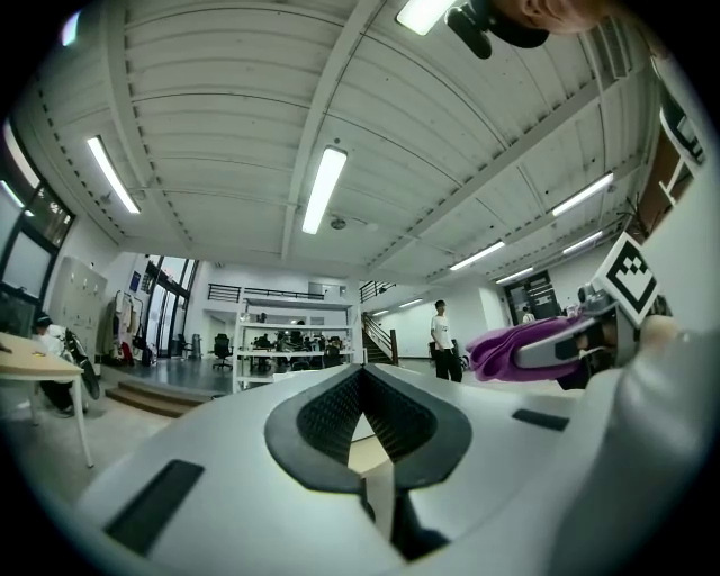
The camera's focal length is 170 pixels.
**Question:** quick check: point (438, 259) or point (273, 225) closer to cam?
1) point (273, 225) 2) point (438, 259)
**Answer:** 1

**Question:** Give me the depth of point (354, 181).
1) 0.89m 2) 0.43m 3) 0.21m 4) 1.82m
**Answer:** 4

**Question:** does point (221, 225) exceed 5m in distance from the camera
1) No 2) Yes
**Answer:** 1

**Question:** Identify whichever of point (359, 167) and point (252, 303) lies farther from the camera.
1) point (359, 167) 2) point (252, 303)
**Answer:** 2

